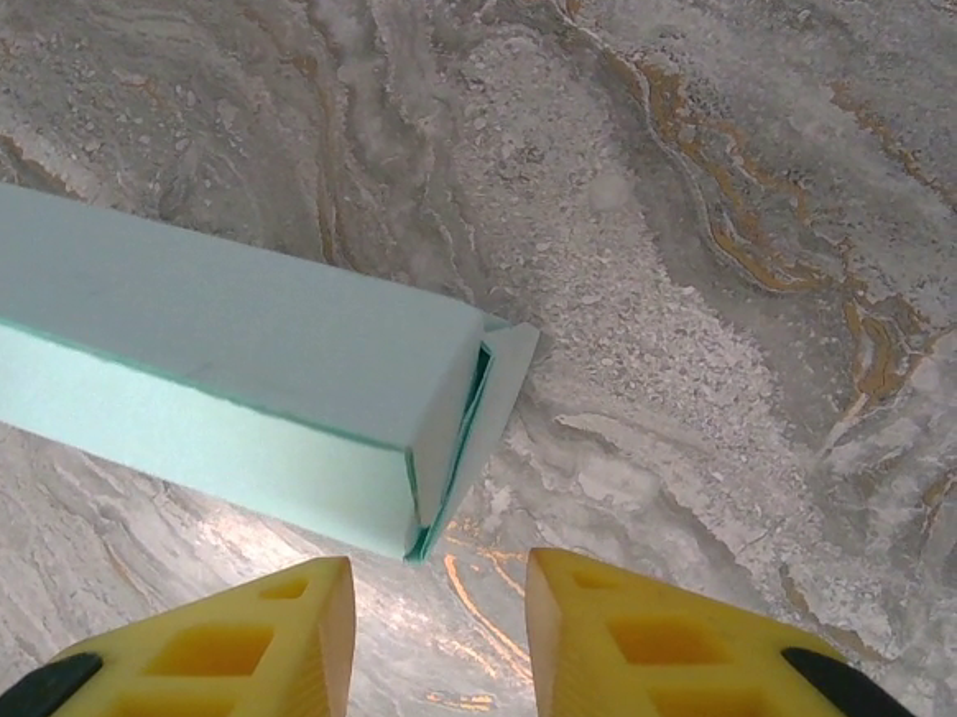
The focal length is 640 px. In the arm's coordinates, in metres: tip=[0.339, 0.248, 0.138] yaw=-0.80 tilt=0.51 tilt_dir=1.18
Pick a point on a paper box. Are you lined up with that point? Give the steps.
Paper box: at (337, 402)
Going straight down, the gripper lands at: (520, 456)
Error right in the picture ~ -0.017 m
Error up in the picture ~ 0.027 m
Picture right, in the arm's axes = (cos(yaw), sin(yaw)) = (cos(-0.80), sin(-0.80)) = (0.697, -0.717)
Picture up, in the arm's axes = (-sin(yaw), cos(yaw)) = (0.717, 0.697)
Move = error right * picture right + error up * picture up = -0.017 * (0.697, -0.717) + 0.027 * (0.717, 0.697) = (0.008, 0.031) m
Target = tip + move = (0.339, 0.248) + (0.008, 0.031) = (0.347, 0.279) m
Length of the move = sqrt(0.008**2 + 0.031**2) = 0.032 m
Lined up (within 0.02 m)? 0.032 >= 0.02, so no
